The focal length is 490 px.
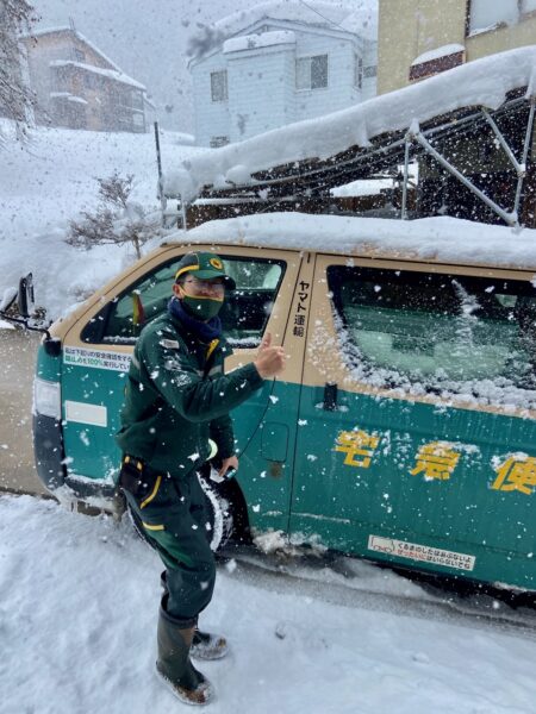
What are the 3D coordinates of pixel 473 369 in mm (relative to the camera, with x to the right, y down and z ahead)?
(1024, 62, 2463)

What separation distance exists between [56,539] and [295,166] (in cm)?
322

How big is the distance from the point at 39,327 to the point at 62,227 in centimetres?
1498

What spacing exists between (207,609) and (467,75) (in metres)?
3.96

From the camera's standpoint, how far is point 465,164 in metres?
6.34

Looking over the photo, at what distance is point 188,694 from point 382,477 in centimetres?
131

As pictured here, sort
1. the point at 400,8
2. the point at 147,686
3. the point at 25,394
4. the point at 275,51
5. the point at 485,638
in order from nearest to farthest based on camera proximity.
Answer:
the point at 147,686
the point at 485,638
the point at 25,394
the point at 400,8
the point at 275,51

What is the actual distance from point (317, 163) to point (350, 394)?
2.34 m

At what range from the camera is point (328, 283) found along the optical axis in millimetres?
2559

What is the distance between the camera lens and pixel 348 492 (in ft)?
8.53

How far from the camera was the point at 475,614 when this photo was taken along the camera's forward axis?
2.74 metres

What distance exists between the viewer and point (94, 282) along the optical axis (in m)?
12.3

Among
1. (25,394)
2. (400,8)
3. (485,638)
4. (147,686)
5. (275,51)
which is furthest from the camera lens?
(275,51)

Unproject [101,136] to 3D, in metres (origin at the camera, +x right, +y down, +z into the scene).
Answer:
(-11.18, -14.86, 33.25)

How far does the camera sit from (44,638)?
2365 millimetres

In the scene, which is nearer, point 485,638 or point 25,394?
point 485,638

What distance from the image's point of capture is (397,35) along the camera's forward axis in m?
9.38

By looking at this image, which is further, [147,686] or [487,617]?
[487,617]

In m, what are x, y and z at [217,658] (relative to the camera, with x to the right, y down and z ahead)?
(-0.24, 1.41, 2.31)

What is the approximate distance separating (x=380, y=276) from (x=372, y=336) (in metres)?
0.31

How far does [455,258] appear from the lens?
7.87 ft

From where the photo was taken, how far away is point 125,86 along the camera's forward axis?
4566 centimetres

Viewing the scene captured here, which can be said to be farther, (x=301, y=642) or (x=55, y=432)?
(x=55, y=432)
